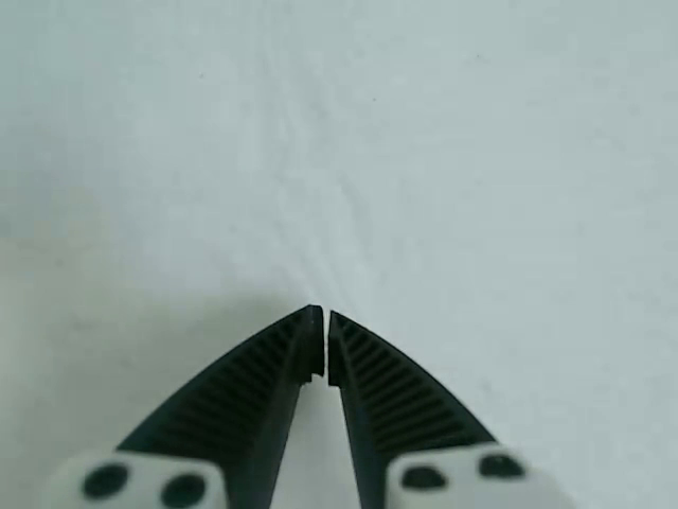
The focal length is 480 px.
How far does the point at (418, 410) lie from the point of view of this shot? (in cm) I'd say 9.4 centimeters.
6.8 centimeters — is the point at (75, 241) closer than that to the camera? no
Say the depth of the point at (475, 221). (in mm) Roughly 143 millimeters.
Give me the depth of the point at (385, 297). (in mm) Approximately 142 millimeters.
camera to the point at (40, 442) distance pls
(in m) I'd say 0.143 meters.
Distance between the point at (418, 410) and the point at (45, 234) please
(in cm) I get 12.4 centimeters.
